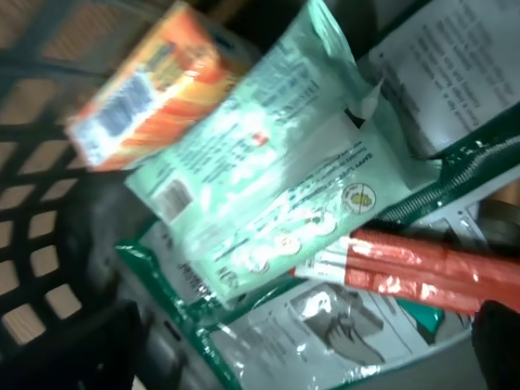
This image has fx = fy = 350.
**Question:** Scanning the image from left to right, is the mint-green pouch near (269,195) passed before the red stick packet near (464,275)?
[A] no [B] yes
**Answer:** B

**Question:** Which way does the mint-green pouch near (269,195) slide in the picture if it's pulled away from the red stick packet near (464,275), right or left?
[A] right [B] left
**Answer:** B

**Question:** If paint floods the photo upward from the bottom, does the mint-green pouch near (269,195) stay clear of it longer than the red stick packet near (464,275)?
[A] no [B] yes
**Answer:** B

